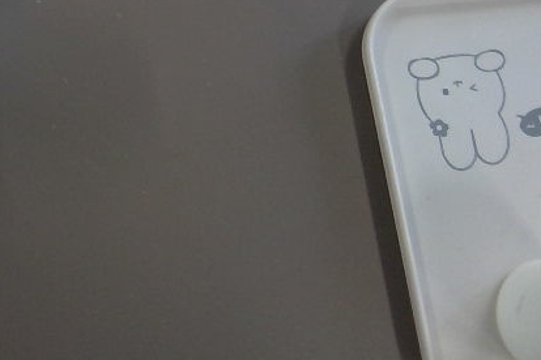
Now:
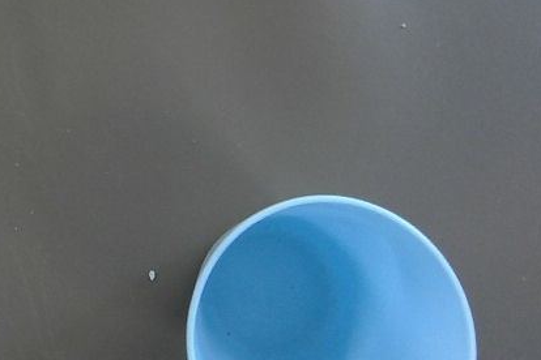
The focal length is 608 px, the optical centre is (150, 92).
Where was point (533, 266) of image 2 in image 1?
[124, 5]
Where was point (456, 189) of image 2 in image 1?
out of view
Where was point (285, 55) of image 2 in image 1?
out of view
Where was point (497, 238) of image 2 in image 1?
out of view
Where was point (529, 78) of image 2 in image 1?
out of view
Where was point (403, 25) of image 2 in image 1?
out of view
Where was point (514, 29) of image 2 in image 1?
out of view
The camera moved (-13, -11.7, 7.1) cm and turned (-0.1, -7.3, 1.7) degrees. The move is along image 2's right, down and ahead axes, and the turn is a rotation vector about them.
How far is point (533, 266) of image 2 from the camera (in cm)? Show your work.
In image 1: (124, 5)
Lens distortion: small
Without the rotation = (124, 5) rotated by (0.1, 7.3, -1.7) degrees = (199, 3)
Parallax in x = 199 - 533 = -334 px
Pixels from centre = 199 - 150 = 49 px
Depth = (focal length * move right - pixels from centre * move ahead) / parallax = (608 * (-13) - 49 * 7.1) / (-334) = (-7904 - 347.9) / (-334) = -8251.9 / (-334) = 24.7 cm
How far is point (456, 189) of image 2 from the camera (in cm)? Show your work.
In image 1: out of view, so can't triangulate
Depth by eye ≈ 24.9 cm
